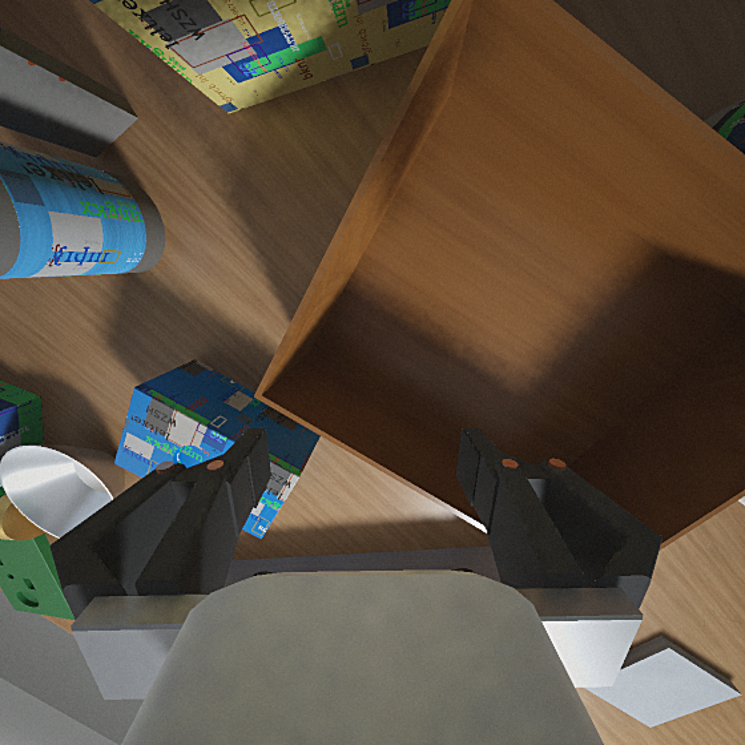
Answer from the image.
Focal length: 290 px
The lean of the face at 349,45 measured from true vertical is 0 deg.
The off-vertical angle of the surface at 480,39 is 0 deg.
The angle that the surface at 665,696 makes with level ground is 0 deg.
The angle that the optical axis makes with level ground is 68 deg.
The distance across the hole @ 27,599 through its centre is 1.1 in.
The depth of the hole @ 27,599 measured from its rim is 0.2 in.
